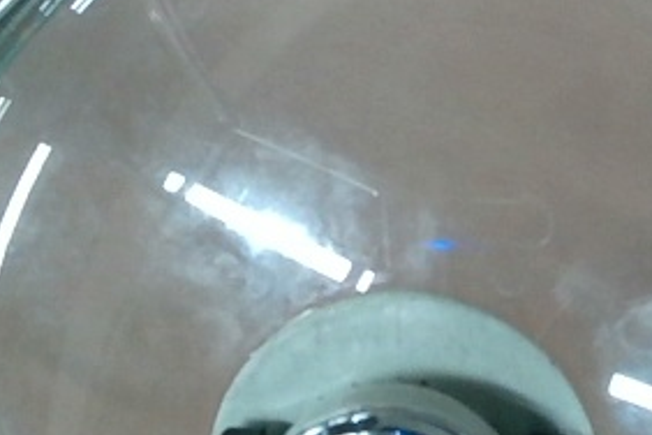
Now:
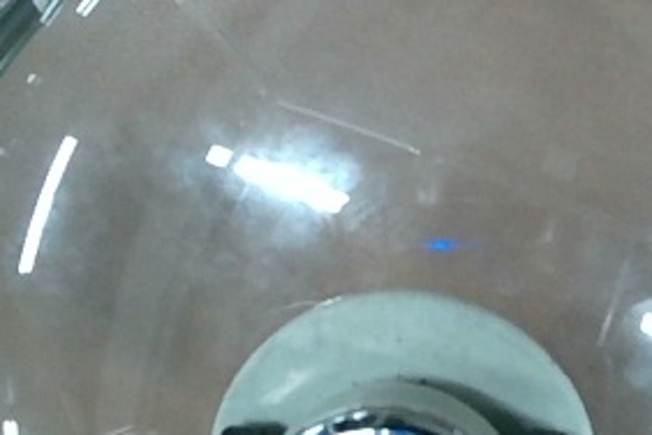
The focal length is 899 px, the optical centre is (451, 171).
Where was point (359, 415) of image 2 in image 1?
moved
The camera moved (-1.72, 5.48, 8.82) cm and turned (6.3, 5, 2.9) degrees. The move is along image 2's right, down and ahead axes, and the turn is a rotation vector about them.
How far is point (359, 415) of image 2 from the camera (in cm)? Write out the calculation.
Same point in image 1: it moved, so can't triangulate
Depth: about 13.9 cm
